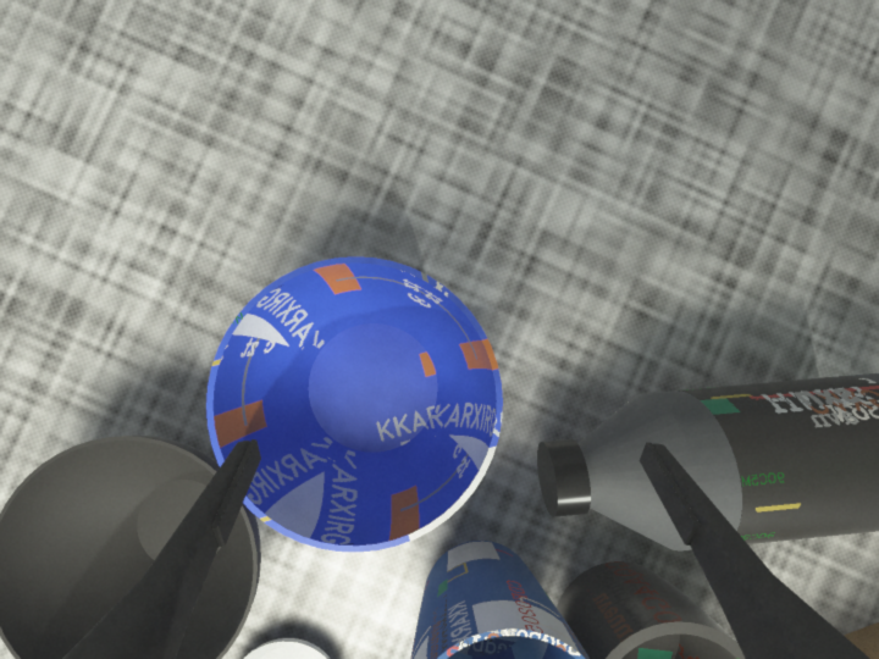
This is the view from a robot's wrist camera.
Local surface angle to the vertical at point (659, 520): 48 deg
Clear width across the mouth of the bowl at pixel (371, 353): 10.1 centimetres
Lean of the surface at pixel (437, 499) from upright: 9 deg
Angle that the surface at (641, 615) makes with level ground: 90 deg
